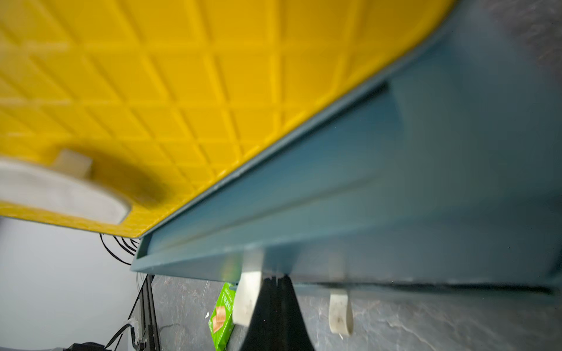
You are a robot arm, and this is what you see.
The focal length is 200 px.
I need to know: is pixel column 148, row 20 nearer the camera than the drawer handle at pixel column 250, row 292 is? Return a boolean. True
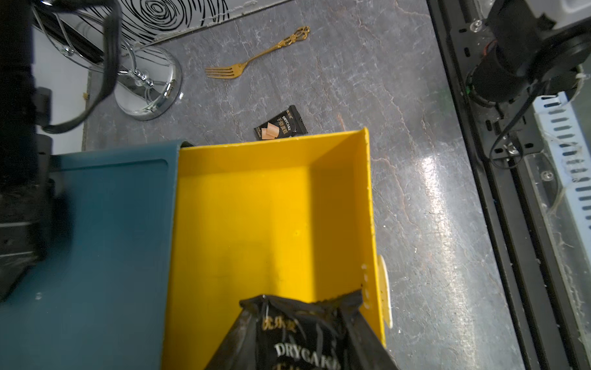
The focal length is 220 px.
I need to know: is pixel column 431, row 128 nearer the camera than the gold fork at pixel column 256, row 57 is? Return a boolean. True
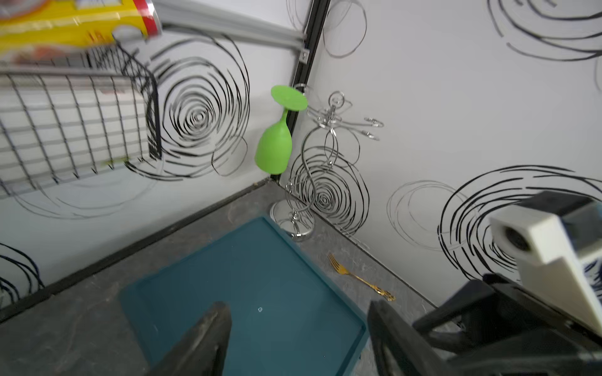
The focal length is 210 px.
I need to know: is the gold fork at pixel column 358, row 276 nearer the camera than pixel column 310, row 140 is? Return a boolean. True
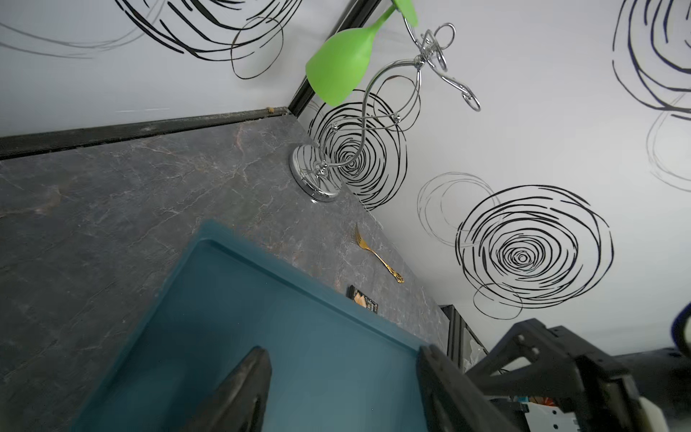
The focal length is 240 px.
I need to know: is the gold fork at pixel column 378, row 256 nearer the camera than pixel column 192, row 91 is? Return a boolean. False
